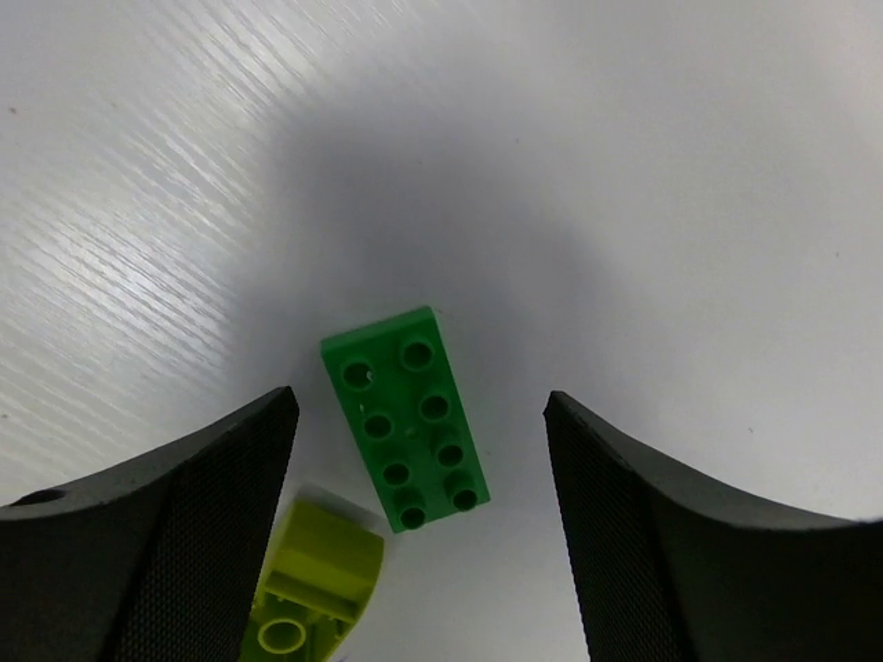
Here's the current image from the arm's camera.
* **the dark green brick near 410,439 width across:** 1.2 inches.
* **the table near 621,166 depth (from camera):** 5.6 inches.
* **spatial distance the yellow-green brick near 311,595 to the dark green brick near 410,439:** 2.0 inches.
